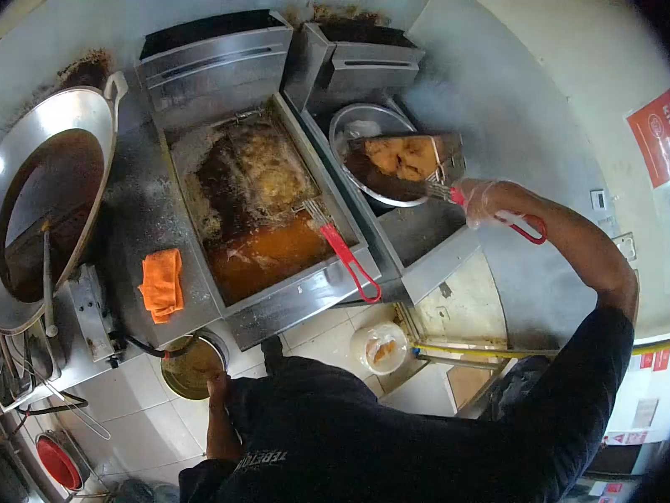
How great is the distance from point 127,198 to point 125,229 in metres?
0.095

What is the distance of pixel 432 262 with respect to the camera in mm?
710

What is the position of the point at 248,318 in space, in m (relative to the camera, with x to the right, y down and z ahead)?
(-0.188, 0.147, 0.532)

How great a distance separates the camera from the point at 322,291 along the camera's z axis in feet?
1.983

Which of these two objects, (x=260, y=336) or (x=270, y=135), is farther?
(x=270, y=135)

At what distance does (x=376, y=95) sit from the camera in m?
0.817

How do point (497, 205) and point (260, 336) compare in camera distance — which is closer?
point (497, 205)

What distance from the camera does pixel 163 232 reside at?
1.900 ft

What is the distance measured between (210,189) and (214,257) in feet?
0.621

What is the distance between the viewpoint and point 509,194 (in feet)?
0.949

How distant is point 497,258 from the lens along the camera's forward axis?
90.4 centimetres

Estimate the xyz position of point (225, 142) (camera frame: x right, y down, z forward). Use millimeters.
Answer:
(-316, -321, 661)

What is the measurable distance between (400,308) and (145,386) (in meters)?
1.571

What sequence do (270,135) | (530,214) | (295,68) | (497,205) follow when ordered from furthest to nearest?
(270,135), (295,68), (497,205), (530,214)

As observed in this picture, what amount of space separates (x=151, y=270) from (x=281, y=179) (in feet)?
1.409

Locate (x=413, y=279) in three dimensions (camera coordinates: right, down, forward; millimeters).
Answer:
(214, 75, 679)

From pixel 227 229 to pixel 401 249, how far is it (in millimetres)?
517

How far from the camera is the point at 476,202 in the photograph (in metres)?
0.335

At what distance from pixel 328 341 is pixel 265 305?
970 millimetres

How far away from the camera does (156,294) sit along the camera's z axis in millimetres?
503

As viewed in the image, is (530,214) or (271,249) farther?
(271,249)

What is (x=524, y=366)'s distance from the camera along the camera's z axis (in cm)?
71.7

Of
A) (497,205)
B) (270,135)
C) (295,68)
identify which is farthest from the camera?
(270,135)
